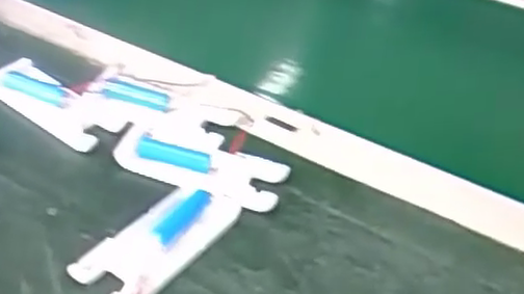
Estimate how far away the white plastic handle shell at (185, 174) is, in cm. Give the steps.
Opposite edges: (115, 146), (278, 199)
Actual span: about 11.3 cm
Span in the image = sqrt((278 - 115)^2 + (199 - 146)^2) = 171 px
Focal length: about 700 px
Distance from the camera = focal length * actual span / span in the image = 700 * 11.3 / 171 = 46.3 cm
